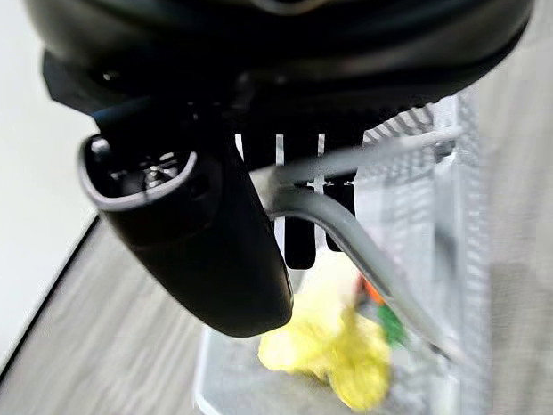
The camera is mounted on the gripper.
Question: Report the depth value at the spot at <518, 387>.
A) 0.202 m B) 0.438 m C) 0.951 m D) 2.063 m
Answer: B

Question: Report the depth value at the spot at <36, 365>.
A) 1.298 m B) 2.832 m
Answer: A

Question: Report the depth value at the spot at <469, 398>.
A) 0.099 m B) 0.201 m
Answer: B

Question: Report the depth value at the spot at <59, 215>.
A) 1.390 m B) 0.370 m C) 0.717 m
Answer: A

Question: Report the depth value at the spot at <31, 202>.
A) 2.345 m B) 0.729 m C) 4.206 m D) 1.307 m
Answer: D

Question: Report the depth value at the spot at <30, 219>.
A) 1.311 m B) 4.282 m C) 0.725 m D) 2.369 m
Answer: A

